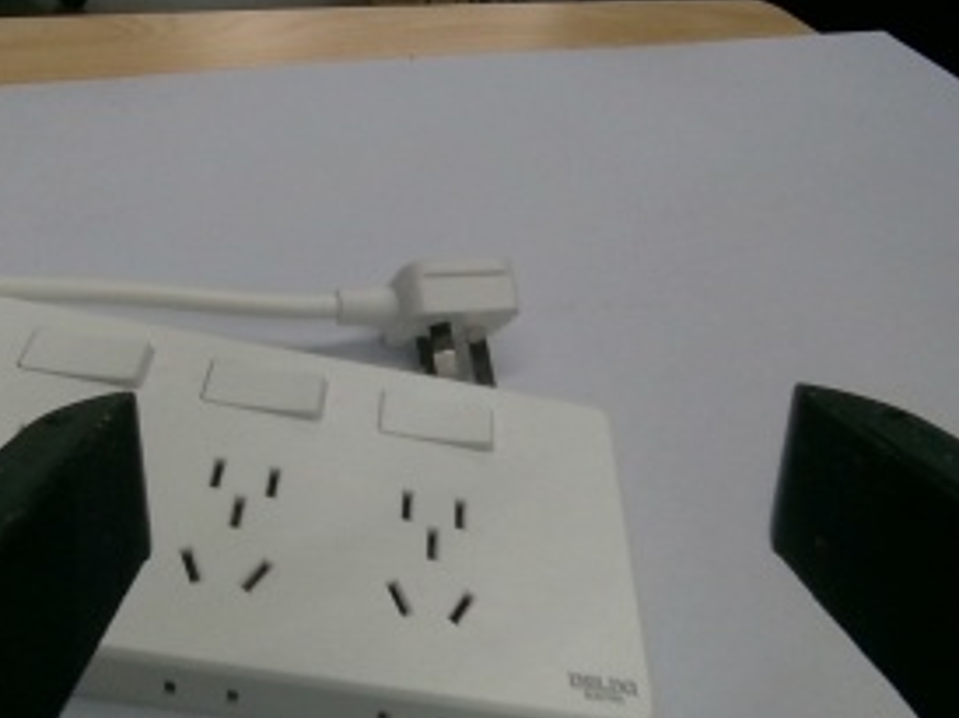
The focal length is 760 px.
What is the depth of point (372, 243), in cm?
27.5
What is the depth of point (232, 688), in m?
0.150
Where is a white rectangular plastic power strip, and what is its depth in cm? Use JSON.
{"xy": [383, 590], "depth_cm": 16.1}
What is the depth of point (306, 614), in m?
0.154
